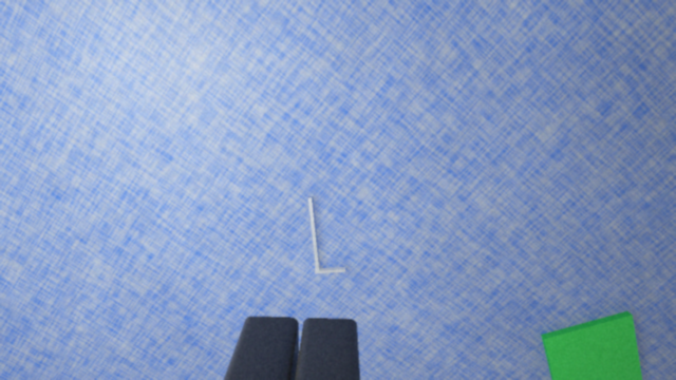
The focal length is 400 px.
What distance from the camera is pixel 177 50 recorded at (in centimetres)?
22.9

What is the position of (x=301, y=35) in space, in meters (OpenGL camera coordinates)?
(-0.021, 0.088, -0.225)

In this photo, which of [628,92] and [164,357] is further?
[164,357]

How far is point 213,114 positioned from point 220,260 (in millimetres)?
98

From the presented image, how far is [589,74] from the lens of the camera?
0.754ft

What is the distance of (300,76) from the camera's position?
23.2cm

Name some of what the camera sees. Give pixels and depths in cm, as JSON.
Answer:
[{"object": "tile", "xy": [595, 350], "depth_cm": 28.4}, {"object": "hex key", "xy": [316, 242], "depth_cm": 26.2}]

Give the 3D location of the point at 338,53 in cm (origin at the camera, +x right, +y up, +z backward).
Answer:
(0.0, 7.8, -22.8)

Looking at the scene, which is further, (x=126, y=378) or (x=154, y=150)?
(x=126, y=378)

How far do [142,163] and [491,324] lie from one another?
261 millimetres

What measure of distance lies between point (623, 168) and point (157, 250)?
30.5 centimetres

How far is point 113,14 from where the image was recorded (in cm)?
22.3

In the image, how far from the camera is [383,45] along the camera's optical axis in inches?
8.91

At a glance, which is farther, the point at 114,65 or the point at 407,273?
the point at 407,273

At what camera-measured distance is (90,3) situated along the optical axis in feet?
0.727

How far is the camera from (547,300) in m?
0.277

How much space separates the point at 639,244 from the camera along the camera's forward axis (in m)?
0.263

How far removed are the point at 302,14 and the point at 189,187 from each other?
12.7 centimetres
